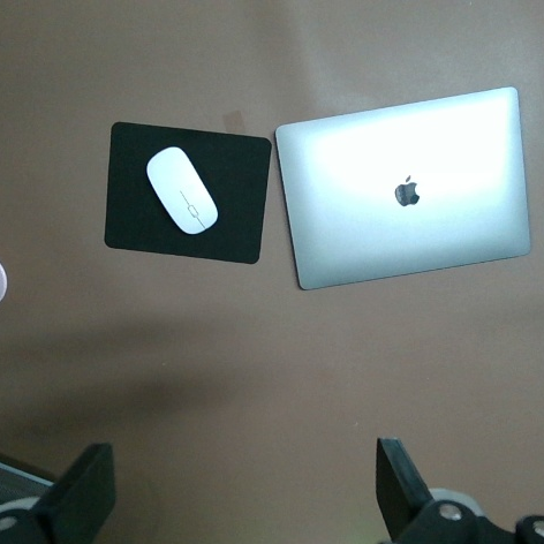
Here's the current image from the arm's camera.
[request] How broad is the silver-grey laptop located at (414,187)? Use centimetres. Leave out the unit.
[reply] 20.9
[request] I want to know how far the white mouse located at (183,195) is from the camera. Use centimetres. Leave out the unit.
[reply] 56.2
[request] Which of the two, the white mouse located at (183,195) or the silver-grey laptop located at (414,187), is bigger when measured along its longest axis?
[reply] silver-grey laptop
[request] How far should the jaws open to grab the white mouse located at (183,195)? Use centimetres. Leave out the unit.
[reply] 5.7
